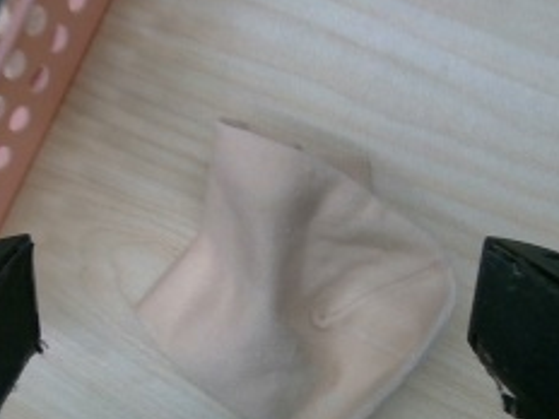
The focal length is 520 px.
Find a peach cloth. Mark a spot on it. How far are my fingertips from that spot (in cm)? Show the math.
Where the fingertips would meet: pixel (247, 268), depth ≈ 11.2 cm
Peach cloth: pixel (307, 307), depth ≈ 17.7 cm
Forward = object depth - fingertip depth = 17.7 - 11.2 = 6.5 cm
Right of the fingertips ≈ 2.6 cm
Down from the fingertips ≈ 1.8 cm
Straight-line distance = √(forward² + right² + down²) = √(6.5² + 2.6² + 1.8²) = 7.2 cm
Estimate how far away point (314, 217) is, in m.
0.17
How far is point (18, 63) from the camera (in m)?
0.16
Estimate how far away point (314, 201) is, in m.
0.17
